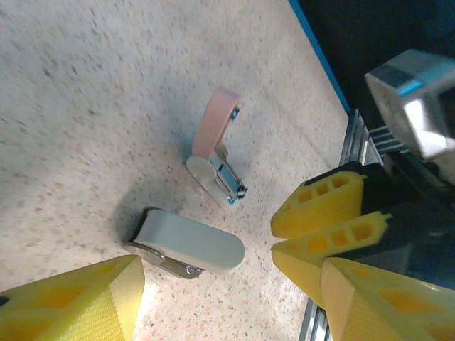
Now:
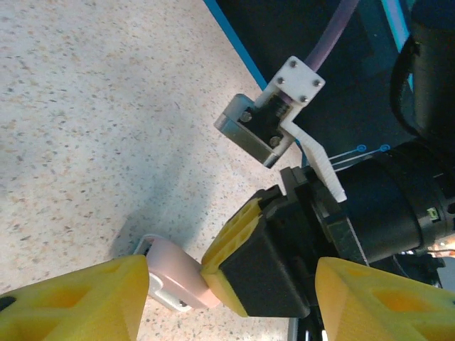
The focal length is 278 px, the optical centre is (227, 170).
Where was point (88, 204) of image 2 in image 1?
[164, 104]
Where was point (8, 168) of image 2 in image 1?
[113, 62]
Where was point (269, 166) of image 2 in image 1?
moved
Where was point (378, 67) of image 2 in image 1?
[442, 29]
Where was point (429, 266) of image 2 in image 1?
out of view
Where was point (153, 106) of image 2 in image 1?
[217, 42]
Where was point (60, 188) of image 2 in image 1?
[145, 87]
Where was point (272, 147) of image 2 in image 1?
moved
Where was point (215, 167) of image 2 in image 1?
[264, 106]
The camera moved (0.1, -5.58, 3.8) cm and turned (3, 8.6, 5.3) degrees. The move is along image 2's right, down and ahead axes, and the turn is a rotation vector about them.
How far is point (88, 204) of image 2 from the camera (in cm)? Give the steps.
In image 1: (164, 104)
Lens distortion: small
With the camera's turn undone = (164, 104) rotated by (-3, -8.6, -5.3) degrees = (114, 125)
Disparity in y = 125 − 204 = -79 px
Pixels from centre = 125 − 170 = -45 px
Depth = (focal length × move down − pixels from centre × move ahead) / disparity = (278 × (-5.58) − (-45) × 3.8) / (-79) = (-1551.24 − (-171)) / (-79) = -1380.24 / (-79) = 17.5 cm
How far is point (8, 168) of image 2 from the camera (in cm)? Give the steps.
In image 1: (113, 62)
Lens distortion: small
With the camera's turn undone = (113, 62) rotated by (-3, -8.6, -5.3) degrees = (54, 84)
Disparity in y = 84 − 168 = -84 px
Pixels from centre = 84 − 170 = -86 px
Depth = (focal length × move down − pixels from centre × move ahead) / disparity = (278 × (-5.58) − (-86) × 3.8) / (-84) = (-1551.24 − (-326.8)) / (-84) = -1224.44 / (-84) = 14.6 cm
